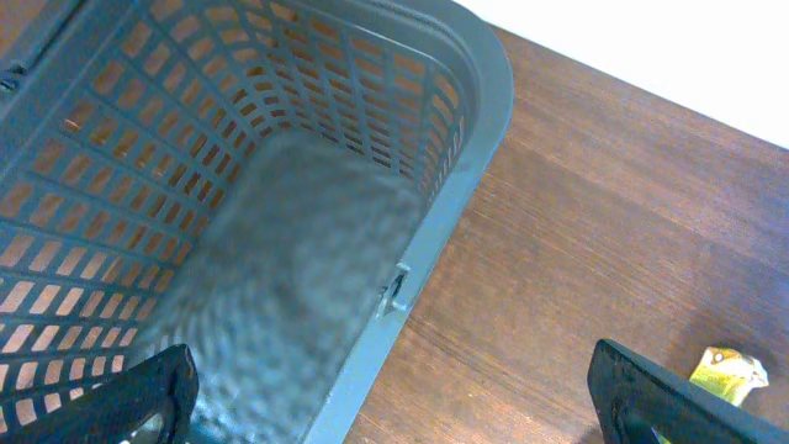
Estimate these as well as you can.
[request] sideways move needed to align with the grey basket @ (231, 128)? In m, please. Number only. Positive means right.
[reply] -0.189
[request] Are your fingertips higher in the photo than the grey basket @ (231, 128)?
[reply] no
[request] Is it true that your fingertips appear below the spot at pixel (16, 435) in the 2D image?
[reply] no
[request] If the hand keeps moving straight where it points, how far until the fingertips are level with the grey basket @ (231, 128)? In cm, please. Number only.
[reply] 38.5
